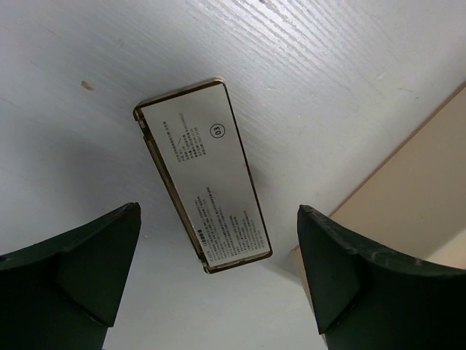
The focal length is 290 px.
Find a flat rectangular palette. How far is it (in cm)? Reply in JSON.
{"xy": [202, 186], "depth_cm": 17.4}
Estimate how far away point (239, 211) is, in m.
0.186
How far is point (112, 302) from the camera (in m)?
0.117
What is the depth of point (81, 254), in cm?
9.2
